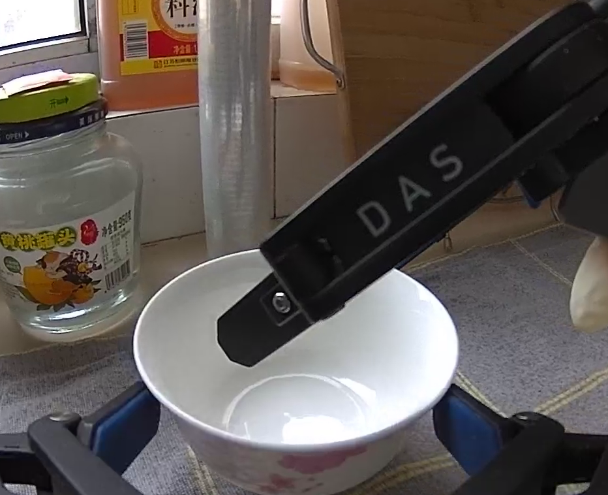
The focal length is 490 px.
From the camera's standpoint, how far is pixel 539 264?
0.365m

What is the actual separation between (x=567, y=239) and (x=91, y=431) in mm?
429

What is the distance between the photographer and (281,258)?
8.5 centimetres

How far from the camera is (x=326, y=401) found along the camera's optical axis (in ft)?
0.614

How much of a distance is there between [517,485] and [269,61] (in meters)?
0.280

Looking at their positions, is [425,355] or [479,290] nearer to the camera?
[425,355]

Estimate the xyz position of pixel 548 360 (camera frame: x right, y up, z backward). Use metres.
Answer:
(0.146, -0.066, -0.259)

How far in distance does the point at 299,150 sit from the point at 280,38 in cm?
12.2

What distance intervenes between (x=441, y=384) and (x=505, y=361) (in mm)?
149

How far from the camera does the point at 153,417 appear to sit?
133 millimetres

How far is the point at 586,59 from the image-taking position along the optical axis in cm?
6.7

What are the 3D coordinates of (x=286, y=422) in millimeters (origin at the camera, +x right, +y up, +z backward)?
(-7, -66, -177)

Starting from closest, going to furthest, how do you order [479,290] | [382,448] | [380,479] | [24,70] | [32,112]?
[382,448] < [380,479] < [32,112] < [479,290] < [24,70]

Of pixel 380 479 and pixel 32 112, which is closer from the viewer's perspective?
pixel 380 479

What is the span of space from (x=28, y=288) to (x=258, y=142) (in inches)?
6.60

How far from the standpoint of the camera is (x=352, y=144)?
335mm

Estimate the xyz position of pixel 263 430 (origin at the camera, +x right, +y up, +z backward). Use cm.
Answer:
(-1.5, -6.8, -17.3)

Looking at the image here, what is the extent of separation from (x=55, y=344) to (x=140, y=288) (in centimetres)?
7.5

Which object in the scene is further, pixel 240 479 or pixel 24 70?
pixel 24 70

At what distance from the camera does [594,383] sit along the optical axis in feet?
0.784

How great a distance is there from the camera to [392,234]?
0.078m

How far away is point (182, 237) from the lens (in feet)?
1.276

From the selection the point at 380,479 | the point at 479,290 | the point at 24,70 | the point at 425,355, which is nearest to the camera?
the point at 425,355
